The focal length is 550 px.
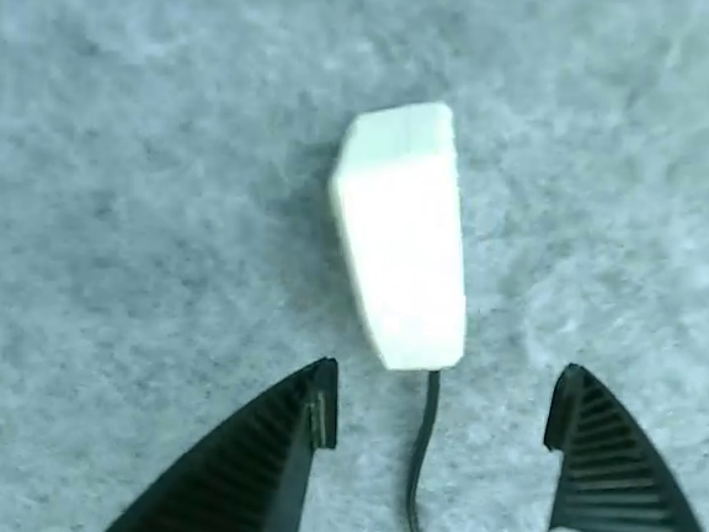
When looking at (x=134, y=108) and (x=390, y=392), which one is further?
(x=390, y=392)

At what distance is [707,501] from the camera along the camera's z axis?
6.97 inches

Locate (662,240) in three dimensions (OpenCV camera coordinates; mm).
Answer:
(81, -7, 144)

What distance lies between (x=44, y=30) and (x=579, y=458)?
14.4 cm

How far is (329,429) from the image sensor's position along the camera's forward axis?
117 mm

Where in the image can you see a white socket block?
[401,233]

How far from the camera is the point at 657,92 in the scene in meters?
0.129

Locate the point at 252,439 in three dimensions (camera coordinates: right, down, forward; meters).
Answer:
(-0.018, 0.031, 0.099)

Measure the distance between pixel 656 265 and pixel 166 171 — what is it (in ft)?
0.432

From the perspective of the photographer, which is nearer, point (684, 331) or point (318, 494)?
point (684, 331)

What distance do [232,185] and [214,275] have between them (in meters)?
0.027

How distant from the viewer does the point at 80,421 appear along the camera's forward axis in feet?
0.592

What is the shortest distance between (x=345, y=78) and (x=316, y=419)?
0.257ft

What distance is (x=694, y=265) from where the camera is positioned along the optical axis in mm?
147

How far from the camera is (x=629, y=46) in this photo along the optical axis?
12.5 cm

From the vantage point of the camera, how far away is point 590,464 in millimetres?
89

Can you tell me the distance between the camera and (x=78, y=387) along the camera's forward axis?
17.5cm
